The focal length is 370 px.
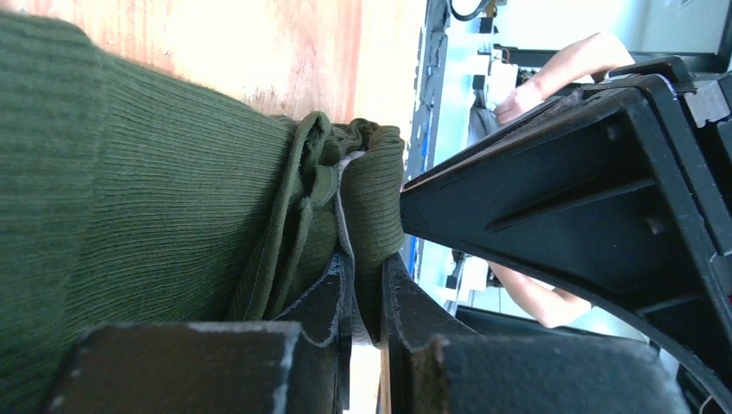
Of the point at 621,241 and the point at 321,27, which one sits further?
the point at 321,27

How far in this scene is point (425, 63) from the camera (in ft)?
1.031

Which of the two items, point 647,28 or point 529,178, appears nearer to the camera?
point 529,178

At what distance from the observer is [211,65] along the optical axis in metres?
0.084

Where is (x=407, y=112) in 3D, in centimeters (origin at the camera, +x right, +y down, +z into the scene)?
(2.6, -7.2, 27.4)

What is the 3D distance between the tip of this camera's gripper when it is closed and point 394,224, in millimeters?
29

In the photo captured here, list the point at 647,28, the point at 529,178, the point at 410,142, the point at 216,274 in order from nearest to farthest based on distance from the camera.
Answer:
the point at 216,274
the point at 529,178
the point at 410,142
the point at 647,28

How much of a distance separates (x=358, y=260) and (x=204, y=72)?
0.231 ft

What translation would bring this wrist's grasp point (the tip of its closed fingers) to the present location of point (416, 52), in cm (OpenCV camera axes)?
(3.4, -13.4, 12.4)

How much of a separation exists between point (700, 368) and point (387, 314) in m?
0.099

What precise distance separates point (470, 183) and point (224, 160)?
7.4cm

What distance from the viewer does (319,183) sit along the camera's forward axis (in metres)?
0.118

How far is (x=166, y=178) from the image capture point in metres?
0.070

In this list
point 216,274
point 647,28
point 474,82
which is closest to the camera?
point 216,274

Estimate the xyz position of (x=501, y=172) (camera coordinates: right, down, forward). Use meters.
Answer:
(0.040, -0.012, 0.115)

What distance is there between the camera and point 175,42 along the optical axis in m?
0.074

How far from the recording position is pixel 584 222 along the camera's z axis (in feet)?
0.368

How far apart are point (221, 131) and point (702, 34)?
3024 mm

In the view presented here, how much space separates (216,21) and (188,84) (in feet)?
0.075

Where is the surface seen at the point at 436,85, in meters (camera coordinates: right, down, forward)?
(0.061, -0.119, 0.356)

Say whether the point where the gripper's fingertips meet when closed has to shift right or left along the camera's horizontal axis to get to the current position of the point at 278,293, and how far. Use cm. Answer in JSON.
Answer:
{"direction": "left", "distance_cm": 2.5}

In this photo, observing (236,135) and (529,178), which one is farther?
(529,178)

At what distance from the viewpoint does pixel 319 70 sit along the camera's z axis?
0.443ft

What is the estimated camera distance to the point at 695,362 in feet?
0.359

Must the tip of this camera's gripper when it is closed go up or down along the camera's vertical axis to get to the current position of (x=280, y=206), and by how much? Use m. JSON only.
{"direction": "up", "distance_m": 0.019}

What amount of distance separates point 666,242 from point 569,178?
32 mm

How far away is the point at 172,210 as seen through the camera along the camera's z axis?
0.073 m
